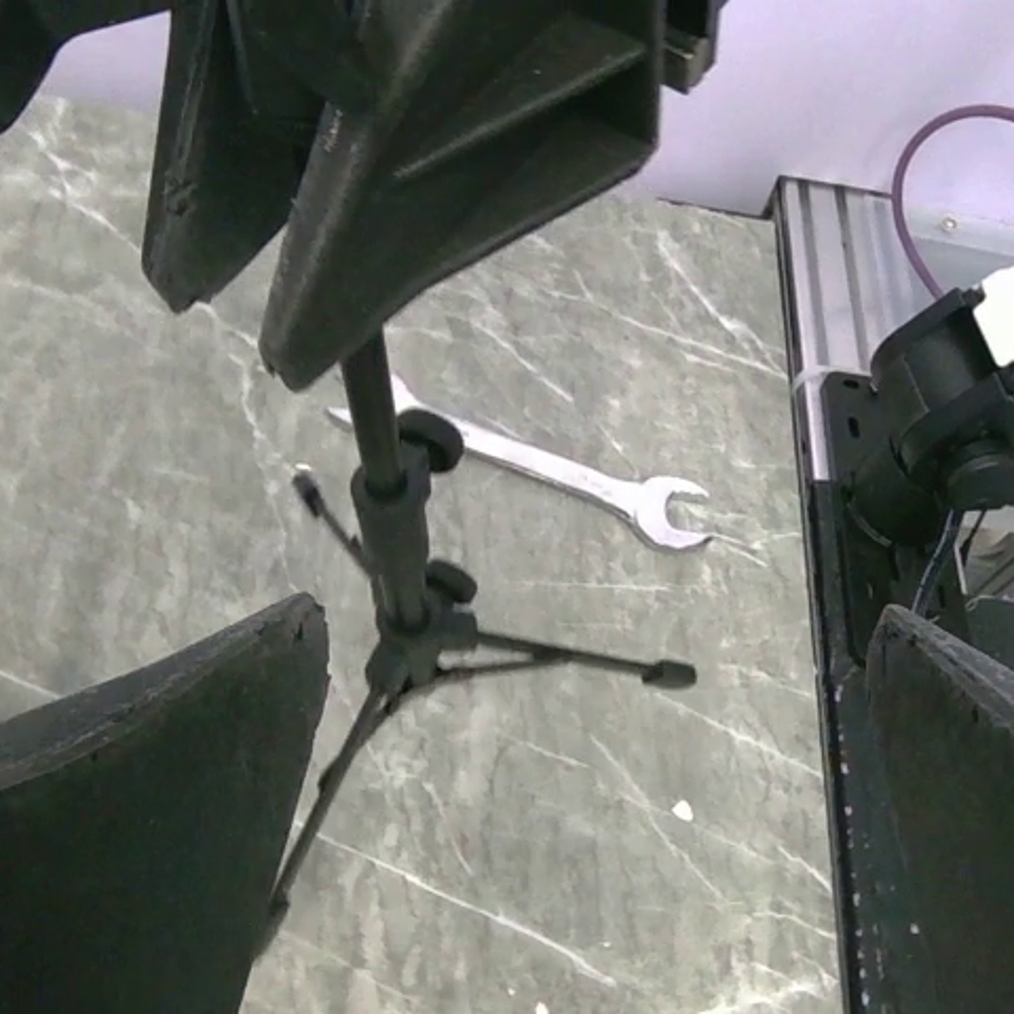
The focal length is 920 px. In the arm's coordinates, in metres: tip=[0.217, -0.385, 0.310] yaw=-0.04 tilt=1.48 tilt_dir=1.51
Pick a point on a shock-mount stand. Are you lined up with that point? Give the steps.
Shock-mount stand: at (429, 634)
Going straight down, the gripper lands at: (500, 929)
Error right in the image ≈ -0.035 m
Error up in the image ≈ 0.049 m
Image right, in the arm's axes = (cos(yaw), sin(yaw)) = (cos(-0.04), sin(-0.04)) = (0.999, -0.040)
Image up, in the arm's axes = (-sin(yaw), cos(yaw)) = (0.040, 0.999)
Move = error right × image right + error up × image up = -0.035 × (0.999, -0.040) + 0.049 × (0.040, 0.999) = (-0.033, 0.050) m
New position = tip + move = (0.217, -0.385) + (-0.033, 0.050) = (0.184, -0.335) m
Length of the move = √((-0.033)² + 0.050²) = 0.060 m
Lined up (within 0.02 m)? 0.060 ≥ 0.02, so no
